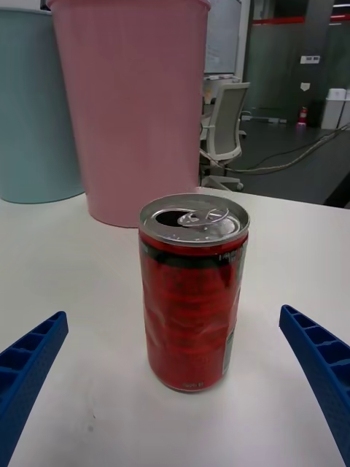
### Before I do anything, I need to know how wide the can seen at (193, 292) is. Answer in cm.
4.8 cm.

